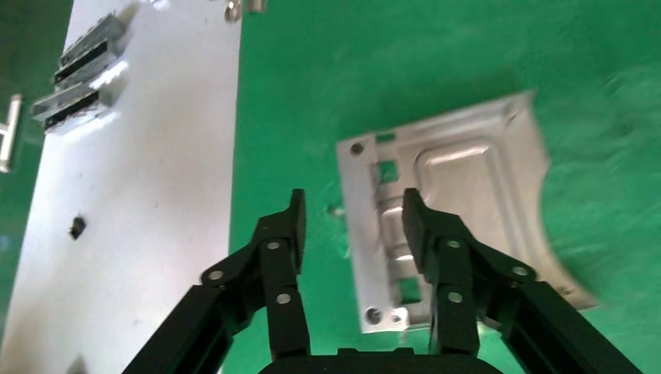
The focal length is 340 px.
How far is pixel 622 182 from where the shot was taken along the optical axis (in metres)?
0.178

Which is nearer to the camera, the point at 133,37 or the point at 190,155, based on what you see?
the point at 190,155

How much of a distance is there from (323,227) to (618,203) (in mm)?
167

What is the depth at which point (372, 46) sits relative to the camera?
251 mm

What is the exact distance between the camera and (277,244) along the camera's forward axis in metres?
0.120

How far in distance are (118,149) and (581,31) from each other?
21.59 inches

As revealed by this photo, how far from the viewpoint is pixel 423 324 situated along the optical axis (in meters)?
0.195

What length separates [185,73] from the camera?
47.8cm

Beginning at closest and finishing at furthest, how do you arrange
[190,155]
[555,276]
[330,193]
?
[555,276]
[330,193]
[190,155]

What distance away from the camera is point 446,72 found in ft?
0.740

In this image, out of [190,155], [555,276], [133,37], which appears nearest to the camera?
[555,276]

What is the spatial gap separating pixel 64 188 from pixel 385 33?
54.9 centimetres

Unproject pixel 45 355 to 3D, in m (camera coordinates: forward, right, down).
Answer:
(0.470, -0.399, 0.230)

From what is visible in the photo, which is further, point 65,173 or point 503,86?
point 65,173

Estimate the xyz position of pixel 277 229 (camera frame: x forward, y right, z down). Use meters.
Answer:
(0.129, -0.021, 0.015)

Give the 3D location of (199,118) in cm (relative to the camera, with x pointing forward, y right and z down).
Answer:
(44.6, -17.3, -9.6)

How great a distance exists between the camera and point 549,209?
0.186 meters

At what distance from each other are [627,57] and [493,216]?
11.8cm

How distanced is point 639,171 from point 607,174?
0.014 meters

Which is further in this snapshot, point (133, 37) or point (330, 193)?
point (133, 37)

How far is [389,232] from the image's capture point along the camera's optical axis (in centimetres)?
20.9

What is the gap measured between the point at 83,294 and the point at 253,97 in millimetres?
399

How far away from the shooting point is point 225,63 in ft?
1.486
